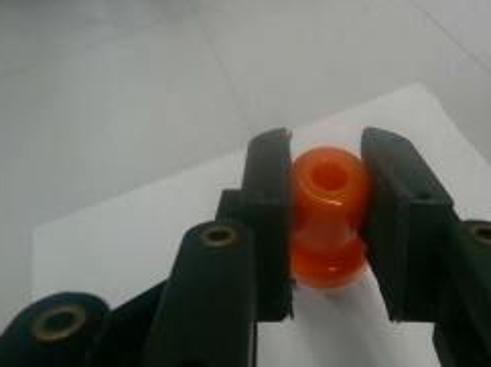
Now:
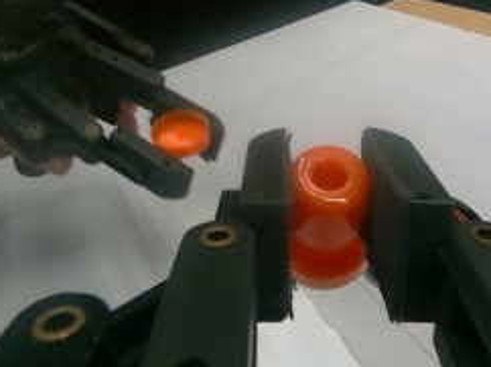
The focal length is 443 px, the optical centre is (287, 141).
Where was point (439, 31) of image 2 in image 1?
out of view
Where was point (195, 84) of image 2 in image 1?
out of view
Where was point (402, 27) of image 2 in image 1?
out of view
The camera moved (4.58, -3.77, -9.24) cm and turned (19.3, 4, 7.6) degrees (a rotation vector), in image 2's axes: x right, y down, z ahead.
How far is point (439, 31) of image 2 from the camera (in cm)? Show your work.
Same point in image 1: out of view, so can't triangulate
Estimated depth: about 49.3 cm
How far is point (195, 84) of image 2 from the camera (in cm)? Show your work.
Same point in image 1: out of view, so can't triangulate
Estimated depth: about 48.3 cm
